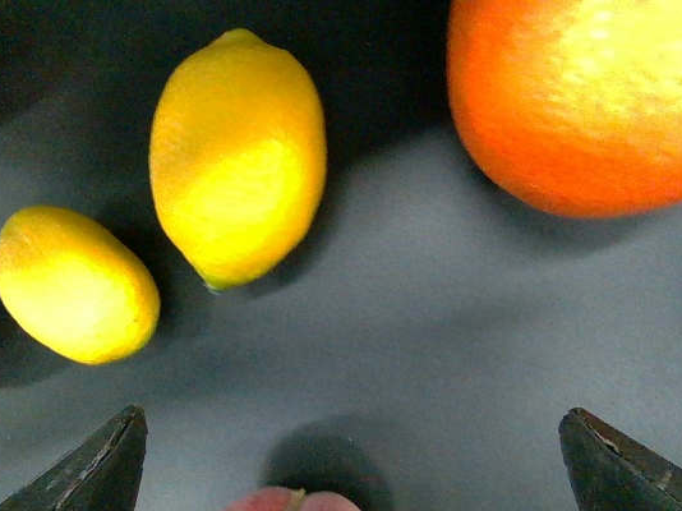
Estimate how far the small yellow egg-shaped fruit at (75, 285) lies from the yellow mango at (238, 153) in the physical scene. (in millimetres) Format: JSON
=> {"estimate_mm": 89}
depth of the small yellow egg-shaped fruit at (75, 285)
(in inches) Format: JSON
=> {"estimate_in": 7.9}
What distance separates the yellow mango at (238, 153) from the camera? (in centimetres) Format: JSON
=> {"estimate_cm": 16.3}
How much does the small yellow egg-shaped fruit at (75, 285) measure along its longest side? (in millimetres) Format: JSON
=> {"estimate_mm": 78}
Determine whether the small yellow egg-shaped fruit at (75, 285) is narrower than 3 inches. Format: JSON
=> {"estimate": true}
